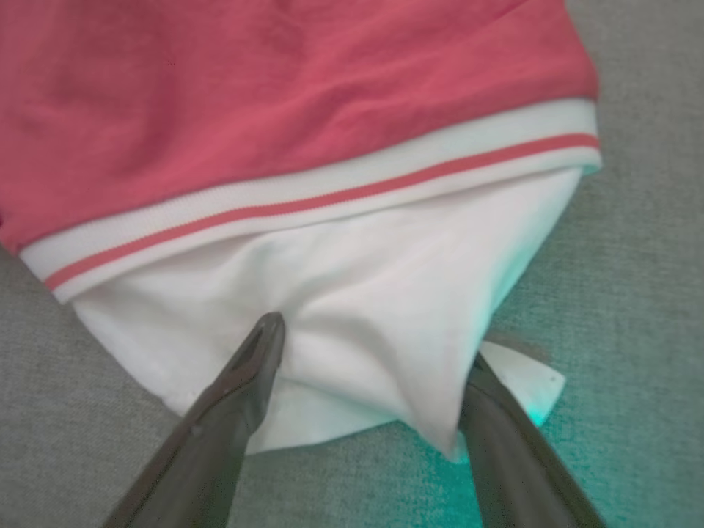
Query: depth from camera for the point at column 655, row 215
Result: about 10.6 centimetres
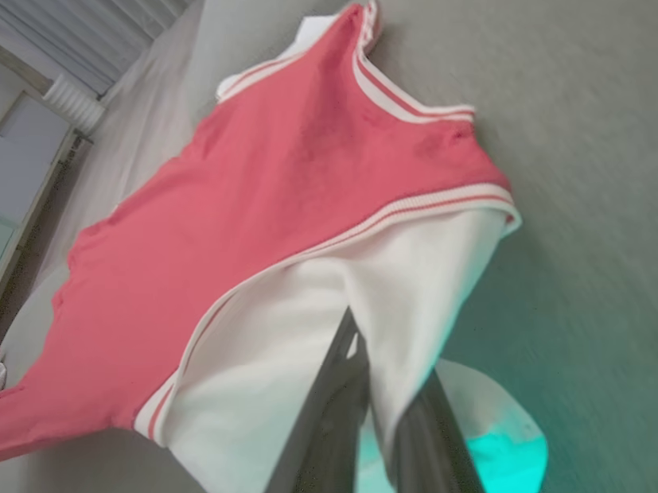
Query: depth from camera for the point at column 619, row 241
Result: about 13.2 centimetres
